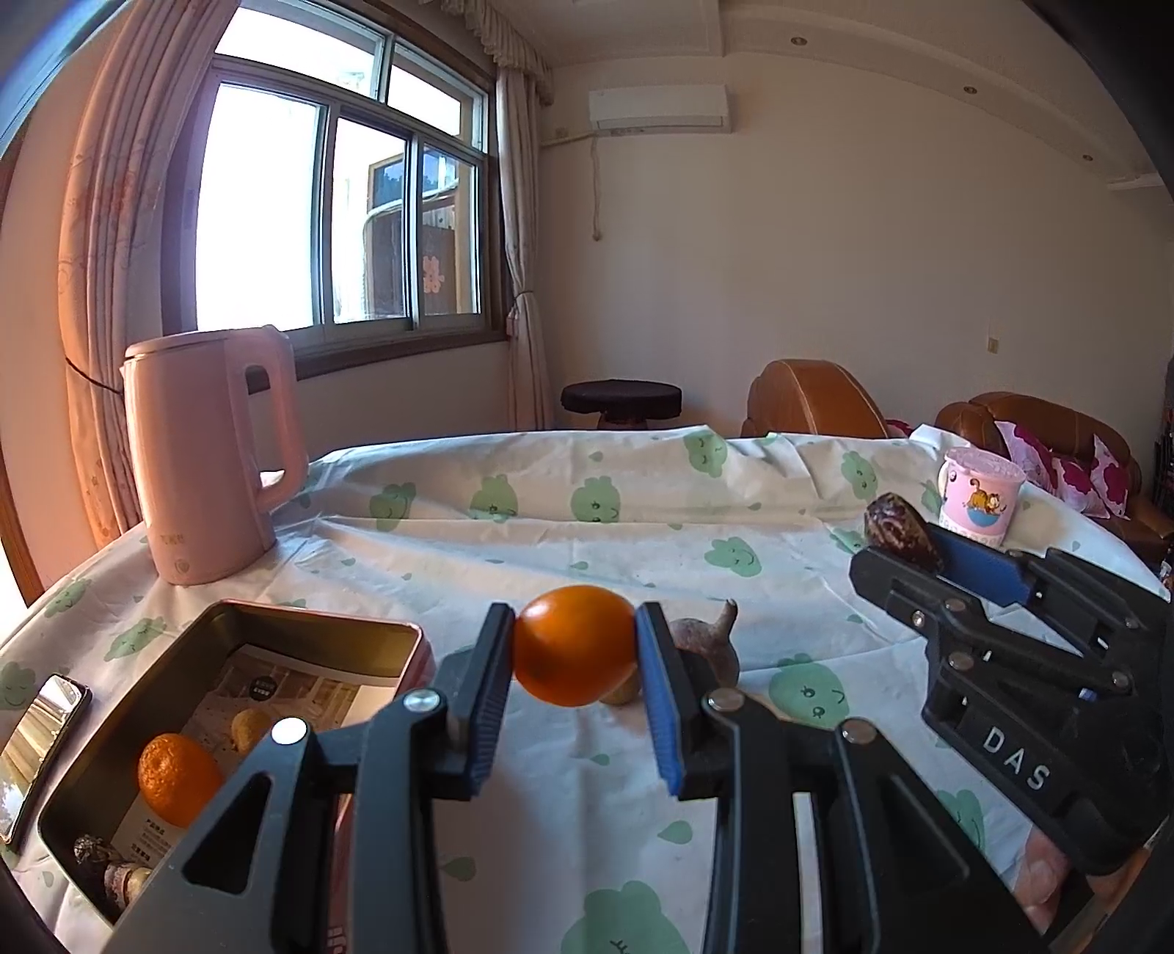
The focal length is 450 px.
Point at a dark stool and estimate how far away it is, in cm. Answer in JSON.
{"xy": [625, 405], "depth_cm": 200.7}
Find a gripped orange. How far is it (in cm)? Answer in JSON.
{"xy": [577, 634], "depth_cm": 10.8}
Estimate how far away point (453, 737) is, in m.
0.07
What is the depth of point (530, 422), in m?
2.37
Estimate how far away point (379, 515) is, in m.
0.38
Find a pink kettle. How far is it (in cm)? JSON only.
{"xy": [205, 505], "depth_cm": 28.7}
